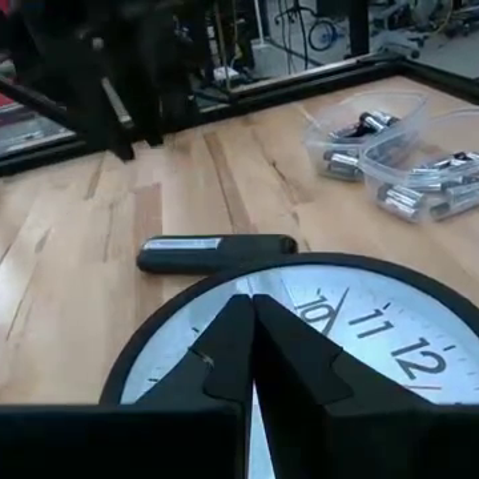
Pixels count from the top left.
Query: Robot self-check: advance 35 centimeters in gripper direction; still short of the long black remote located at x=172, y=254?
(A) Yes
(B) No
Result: (B) No
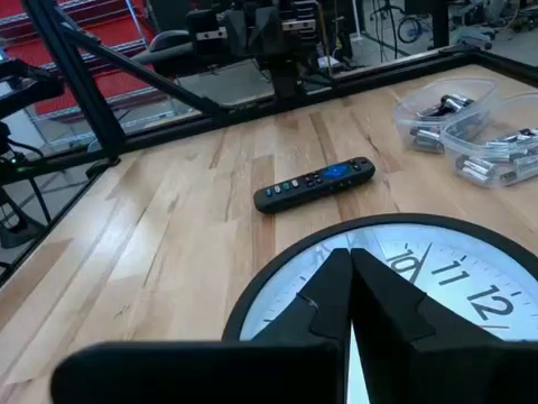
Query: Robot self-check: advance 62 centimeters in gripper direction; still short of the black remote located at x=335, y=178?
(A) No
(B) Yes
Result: (A) No
